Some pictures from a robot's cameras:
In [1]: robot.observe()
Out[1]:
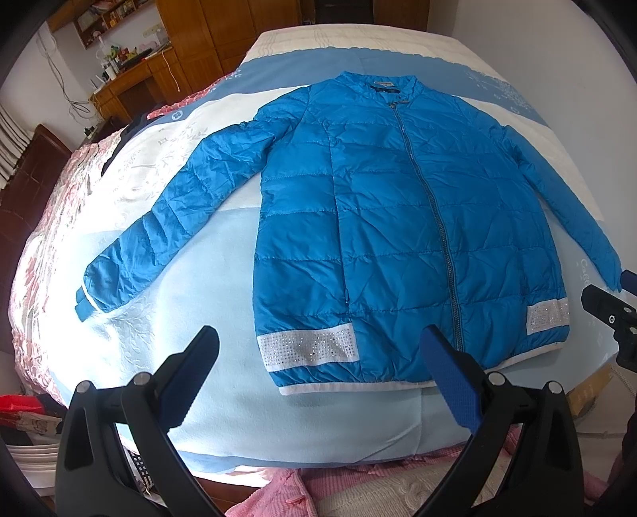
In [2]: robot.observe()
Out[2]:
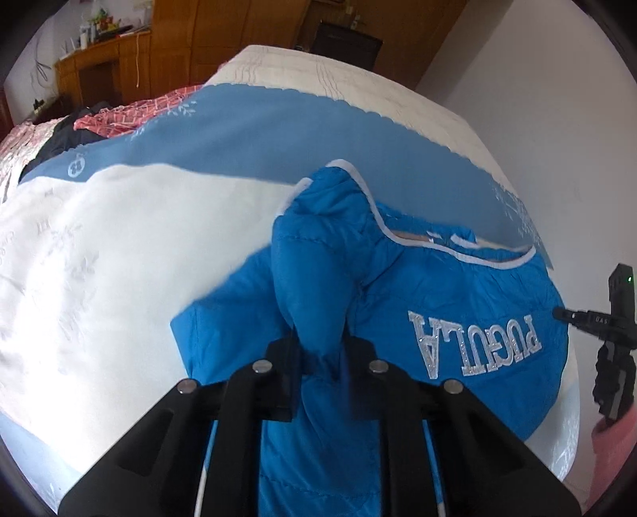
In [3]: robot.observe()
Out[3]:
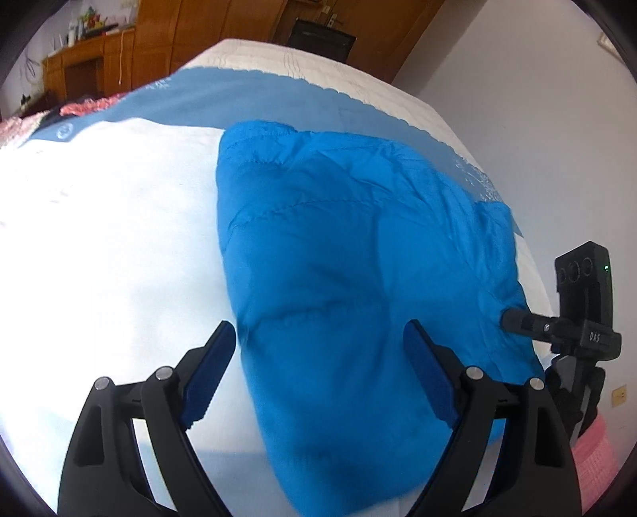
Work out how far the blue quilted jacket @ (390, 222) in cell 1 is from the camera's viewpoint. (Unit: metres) 0.281
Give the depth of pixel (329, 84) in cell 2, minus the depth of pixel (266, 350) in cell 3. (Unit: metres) 0.355
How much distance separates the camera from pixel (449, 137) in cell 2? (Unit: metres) 0.560
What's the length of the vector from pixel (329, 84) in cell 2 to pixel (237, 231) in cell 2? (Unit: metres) 0.474
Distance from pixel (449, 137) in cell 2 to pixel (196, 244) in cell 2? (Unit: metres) 0.689
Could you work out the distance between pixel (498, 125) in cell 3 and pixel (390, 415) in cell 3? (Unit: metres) 1.647
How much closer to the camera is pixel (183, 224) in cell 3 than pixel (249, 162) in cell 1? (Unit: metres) 0.139
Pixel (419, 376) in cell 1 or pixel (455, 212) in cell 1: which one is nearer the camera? pixel (419, 376) in cell 1
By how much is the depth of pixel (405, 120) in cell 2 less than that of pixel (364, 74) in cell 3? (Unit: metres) 0.251
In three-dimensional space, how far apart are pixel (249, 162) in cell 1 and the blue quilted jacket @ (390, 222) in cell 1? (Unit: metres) 0.213
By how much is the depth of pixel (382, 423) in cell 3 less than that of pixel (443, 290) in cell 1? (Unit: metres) 0.144
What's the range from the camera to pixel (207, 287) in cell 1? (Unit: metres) 0.293
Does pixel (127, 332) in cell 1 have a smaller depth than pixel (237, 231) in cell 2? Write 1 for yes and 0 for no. 0
